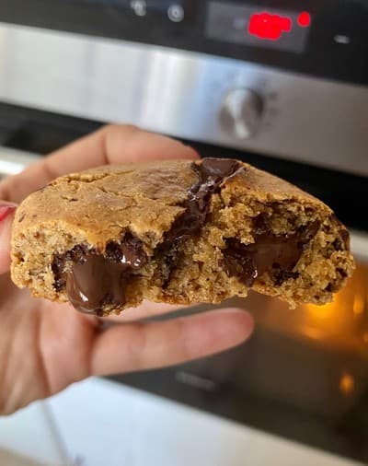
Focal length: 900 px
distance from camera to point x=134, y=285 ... 689 millimetres
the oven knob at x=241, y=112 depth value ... 793 millimetres
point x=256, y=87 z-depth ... 801 millimetres
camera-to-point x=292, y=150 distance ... 821 millimetres
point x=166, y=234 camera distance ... 663 millimetres
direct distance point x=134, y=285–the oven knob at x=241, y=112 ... 200 millimetres
